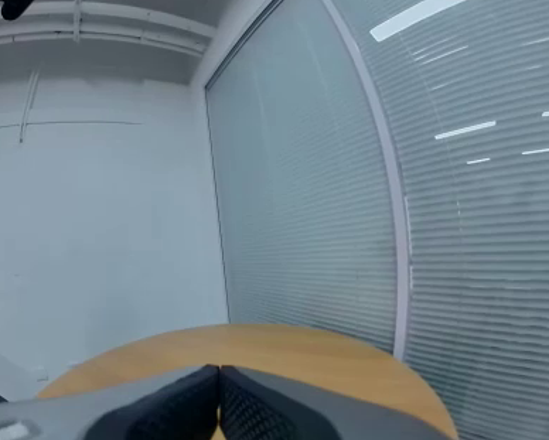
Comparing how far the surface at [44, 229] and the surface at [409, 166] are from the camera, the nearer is the surface at [409, 166].
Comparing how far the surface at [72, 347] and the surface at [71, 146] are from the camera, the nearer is the surface at [72, 347].
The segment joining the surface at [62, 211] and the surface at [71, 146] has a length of 504 millimeters.
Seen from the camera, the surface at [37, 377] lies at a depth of 584 millimeters.
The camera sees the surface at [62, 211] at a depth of 984 millimeters.
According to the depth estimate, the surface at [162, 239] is 1398 millimeters from the camera.
